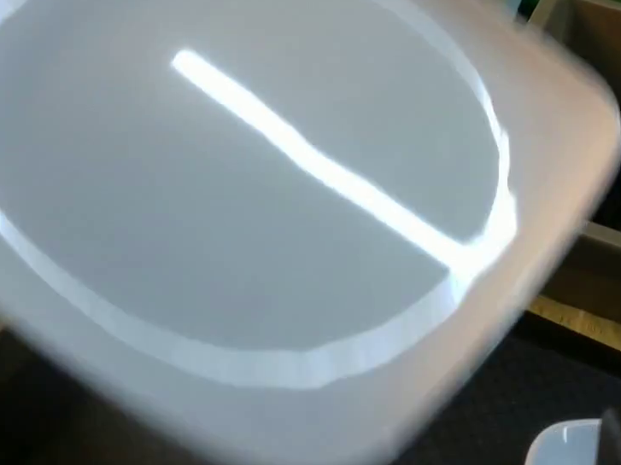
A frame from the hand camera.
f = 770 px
<question>Quick one: depth of point (540, 28)? Use metres. Tell me briefly.</question>
<answer>Roughly 0.580 m.</answer>
<question>Of point (506, 350) and point (587, 52), which sits deeper in the scene? Tell me briefly.</question>
<answer>Farther: point (587, 52)</answer>
<question>Find the depth of point (511, 463). Use metres. Answer in a sentence.</question>
<answer>I'd say 0.405 m.</answer>
<question>Report the depth value at point (499, 456). Use metres. Tell me briefly.</question>
<answer>Looks like 0.408 m.</answer>
<question>Along the viewing direction, how far away is point (582, 351)? Use metres. Tell me briefly.</question>
<answer>Somewhere near 0.451 m.</answer>
